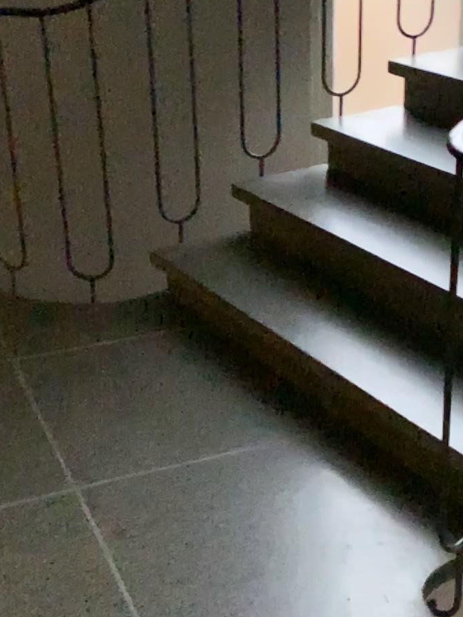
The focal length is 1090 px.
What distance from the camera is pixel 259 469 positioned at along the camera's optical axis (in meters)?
2.53

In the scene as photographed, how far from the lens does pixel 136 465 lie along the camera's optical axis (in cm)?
256

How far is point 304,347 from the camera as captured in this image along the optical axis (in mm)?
2722

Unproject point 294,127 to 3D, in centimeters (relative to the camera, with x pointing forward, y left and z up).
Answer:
(380, -22, 63)

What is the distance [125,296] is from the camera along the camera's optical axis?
3482 mm

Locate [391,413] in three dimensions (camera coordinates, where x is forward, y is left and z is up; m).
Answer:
(2.44, -0.36, -0.24)

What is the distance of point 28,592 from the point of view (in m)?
2.14

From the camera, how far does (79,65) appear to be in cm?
356

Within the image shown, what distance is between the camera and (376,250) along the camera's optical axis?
2922 millimetres

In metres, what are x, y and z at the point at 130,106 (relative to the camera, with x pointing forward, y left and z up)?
(3.68, 0.34, 0.68)

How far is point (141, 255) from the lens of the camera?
140 inches

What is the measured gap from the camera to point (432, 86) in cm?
346
